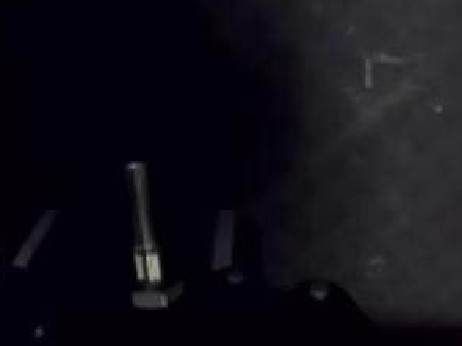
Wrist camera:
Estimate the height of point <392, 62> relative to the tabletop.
0.000 m

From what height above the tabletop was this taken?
0.163 m

